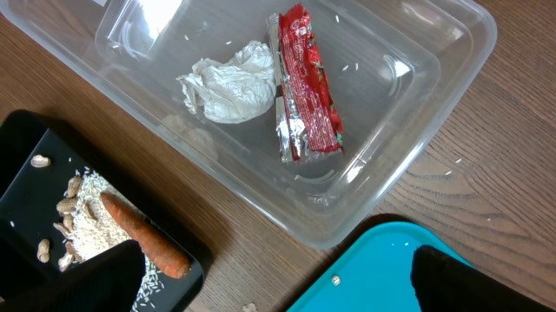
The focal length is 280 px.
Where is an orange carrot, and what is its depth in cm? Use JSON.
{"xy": [168, 258], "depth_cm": 28.8}
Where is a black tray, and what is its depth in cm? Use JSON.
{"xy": [36, 134], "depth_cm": 32.4}
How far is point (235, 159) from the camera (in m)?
0.299
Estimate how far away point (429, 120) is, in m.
0.276
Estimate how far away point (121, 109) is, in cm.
31.8
